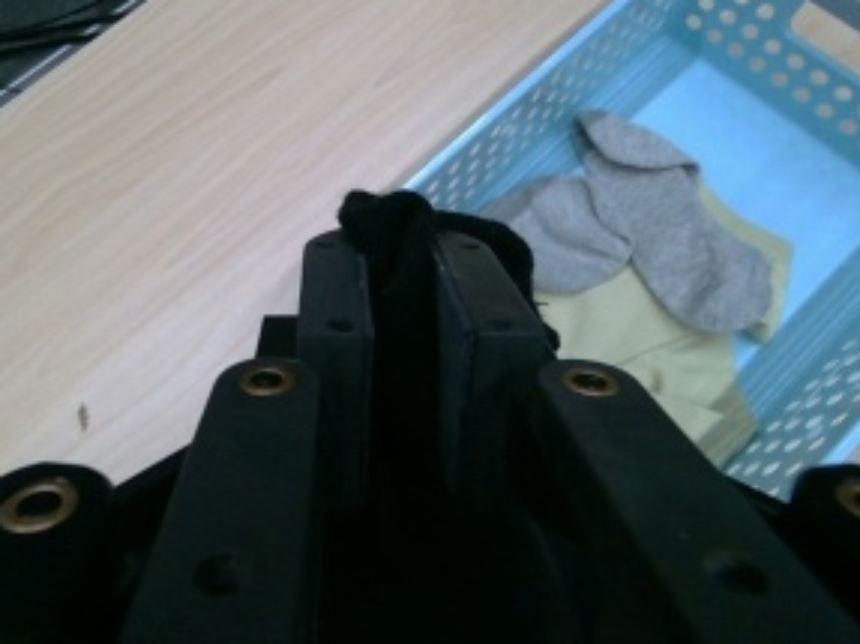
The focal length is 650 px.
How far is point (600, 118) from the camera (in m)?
0.381
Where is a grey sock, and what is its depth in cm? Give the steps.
Pixel: (702, 271)
Edges: (588, 111), (745, 326)
Size in the image = sqrt((745 - 588)^2 + (326 - 111)^2) = 266 px
Real size: about 14.7 cm
Distance = focal length * real size / size in the image = 650 * 14.7 / 266 = 35.9 cm
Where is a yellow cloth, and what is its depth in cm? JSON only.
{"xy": [618, 330], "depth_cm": 35.6}
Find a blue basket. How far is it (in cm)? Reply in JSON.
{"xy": [849, 169], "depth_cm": 37.9}
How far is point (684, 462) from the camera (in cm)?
6.3
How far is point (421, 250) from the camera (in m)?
0.113
